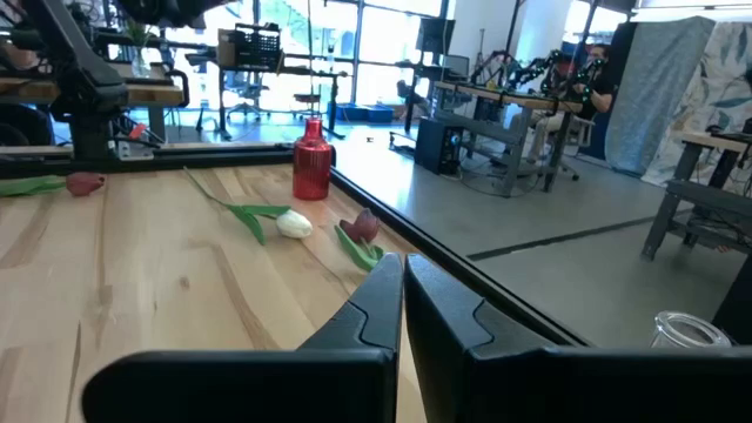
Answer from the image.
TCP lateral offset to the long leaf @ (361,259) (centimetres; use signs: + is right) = -2.5
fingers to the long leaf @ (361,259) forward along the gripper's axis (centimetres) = 29.6
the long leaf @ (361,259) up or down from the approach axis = down
